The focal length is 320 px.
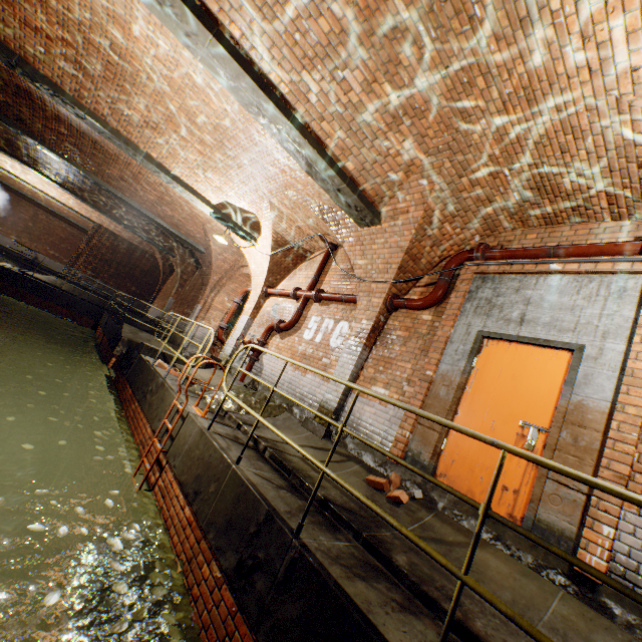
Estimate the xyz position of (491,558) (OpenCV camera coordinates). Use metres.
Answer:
(1.70, 2.38, 3.22)

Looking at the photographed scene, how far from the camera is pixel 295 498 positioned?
136 inches

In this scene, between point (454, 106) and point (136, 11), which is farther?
point (136, 11)

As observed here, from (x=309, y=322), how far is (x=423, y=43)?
5611 mm

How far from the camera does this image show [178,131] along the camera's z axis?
6.86 meters

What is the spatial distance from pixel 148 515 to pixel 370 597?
3.20 m

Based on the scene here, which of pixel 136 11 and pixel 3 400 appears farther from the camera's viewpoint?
pixel 3 400

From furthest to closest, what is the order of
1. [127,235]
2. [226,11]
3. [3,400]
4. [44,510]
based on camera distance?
1. [127,235]
2. [3,400]
3. [44,510]
4. [226,11]

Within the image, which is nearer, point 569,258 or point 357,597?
point 357,597

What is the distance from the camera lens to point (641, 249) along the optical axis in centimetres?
373

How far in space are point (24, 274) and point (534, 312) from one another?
21753 mm

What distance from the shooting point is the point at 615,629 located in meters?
2.58

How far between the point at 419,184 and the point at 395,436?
383cm

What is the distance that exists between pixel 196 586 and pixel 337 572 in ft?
5.70

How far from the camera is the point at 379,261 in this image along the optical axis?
20.1 feet

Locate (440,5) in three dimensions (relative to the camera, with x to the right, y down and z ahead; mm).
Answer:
(1116, -2937, 2988)

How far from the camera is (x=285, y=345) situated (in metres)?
8.19

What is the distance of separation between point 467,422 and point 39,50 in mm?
9908

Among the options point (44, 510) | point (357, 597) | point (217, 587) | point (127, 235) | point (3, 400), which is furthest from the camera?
point (127, 235)

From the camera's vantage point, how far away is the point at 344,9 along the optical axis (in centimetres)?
332

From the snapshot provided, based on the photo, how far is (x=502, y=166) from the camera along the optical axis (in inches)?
167

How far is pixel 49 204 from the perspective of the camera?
21.5 metres

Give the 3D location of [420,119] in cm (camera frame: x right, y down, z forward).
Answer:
(127, -256, 409)
